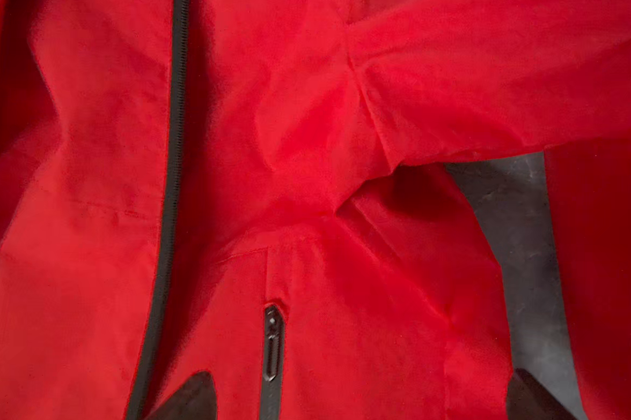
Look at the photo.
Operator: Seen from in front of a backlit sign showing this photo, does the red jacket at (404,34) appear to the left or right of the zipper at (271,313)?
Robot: right
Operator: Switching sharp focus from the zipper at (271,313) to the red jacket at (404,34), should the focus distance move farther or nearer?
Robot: nearer
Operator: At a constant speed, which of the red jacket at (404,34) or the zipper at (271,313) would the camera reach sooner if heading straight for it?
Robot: the red jacket
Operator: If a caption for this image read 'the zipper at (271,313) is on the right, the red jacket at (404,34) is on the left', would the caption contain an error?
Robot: yes
